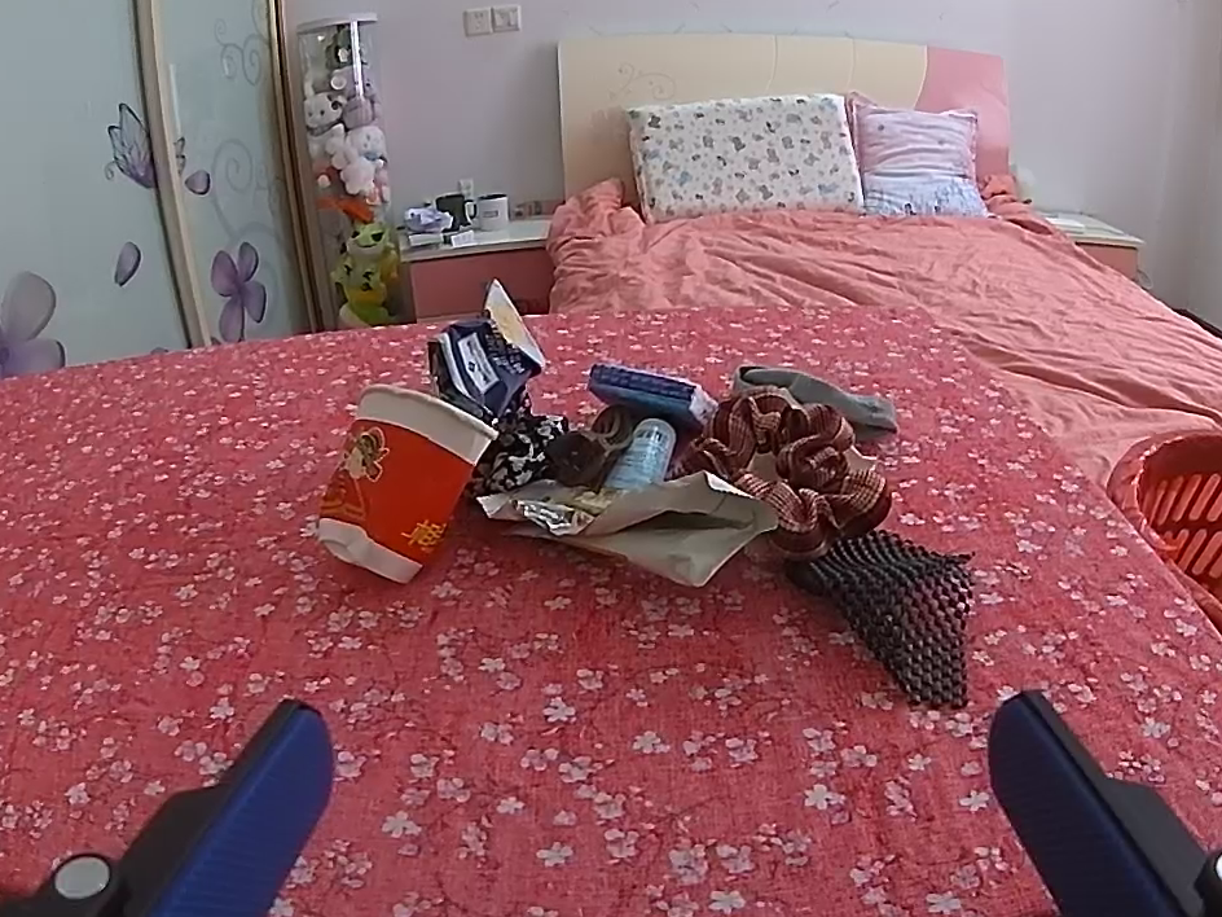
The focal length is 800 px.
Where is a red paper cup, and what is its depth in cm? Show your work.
Location: (399, 486)
Opposite edges: (355, 565), (435, 397)
Size in the image = sqrt((435 - 355)^2 + (565 - 397)^2) = 186 px
Real size: about 8.5 cm
Distance from the camera = focal length * real size / size in the image = 800 * 8.5 / 186 = 36.6 cm
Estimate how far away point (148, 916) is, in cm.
6.1
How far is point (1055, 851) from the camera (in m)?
0.087
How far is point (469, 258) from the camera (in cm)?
206.7
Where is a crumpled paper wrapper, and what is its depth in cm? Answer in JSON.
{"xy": [658, 525], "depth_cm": 33.2}
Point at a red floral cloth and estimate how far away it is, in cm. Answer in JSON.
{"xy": [23, 551], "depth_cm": 37.5}
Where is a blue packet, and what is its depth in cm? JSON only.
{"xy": [483, 356], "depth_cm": 38.9}
